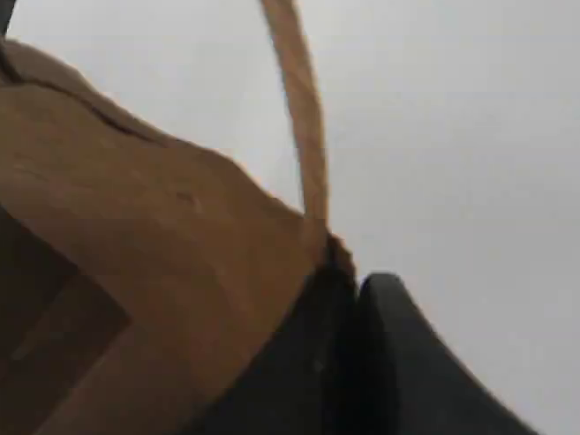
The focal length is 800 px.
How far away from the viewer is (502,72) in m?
0.383

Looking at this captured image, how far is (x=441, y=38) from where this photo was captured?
417 millimetres

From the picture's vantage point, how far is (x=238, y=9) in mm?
575

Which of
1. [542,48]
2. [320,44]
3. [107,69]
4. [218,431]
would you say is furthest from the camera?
[107,69]

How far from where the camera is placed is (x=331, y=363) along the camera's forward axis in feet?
0.299

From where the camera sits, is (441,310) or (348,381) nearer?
(348,381)

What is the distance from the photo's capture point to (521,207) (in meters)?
0.371

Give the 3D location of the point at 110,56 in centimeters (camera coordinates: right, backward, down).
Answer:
(-16.4, -74.2, -14.9)

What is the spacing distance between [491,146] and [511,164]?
0.016 metres

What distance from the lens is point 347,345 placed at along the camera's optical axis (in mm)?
102

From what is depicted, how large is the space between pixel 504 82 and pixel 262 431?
336 mm

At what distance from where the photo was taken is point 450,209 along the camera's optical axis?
40.4 cm

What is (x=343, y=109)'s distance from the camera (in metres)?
0.474

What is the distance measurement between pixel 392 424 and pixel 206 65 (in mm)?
549

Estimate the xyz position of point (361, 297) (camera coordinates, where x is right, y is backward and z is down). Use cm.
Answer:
(0.9, -10.7, 1.1)

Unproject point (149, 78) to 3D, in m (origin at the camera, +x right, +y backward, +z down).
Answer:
(-0.117, -0.676, -0.116)

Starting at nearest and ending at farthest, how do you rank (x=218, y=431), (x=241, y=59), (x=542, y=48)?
(x=218, y=431)
(x=542, y=48)
(x=241, y=59)

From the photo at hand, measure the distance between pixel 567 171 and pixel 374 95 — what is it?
0.137 metres

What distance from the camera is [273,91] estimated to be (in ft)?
1.746

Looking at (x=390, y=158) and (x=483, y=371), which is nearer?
(x=483, y=371)

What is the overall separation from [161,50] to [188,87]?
0.202 ft

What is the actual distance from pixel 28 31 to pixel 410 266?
2.157 feet

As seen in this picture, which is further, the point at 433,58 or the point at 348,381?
the point at 433,58
